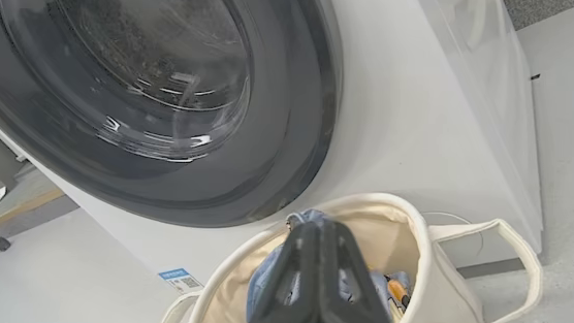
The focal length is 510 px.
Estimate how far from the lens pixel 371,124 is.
21.4 inches
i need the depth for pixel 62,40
25.1 inches
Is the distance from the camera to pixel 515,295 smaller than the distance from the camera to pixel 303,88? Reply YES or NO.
NO
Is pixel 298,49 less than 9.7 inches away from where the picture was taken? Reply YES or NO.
NO
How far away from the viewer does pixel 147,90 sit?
25.4 inches
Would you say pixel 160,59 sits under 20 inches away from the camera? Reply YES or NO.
NO
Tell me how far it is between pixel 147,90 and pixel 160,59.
2.4 inches
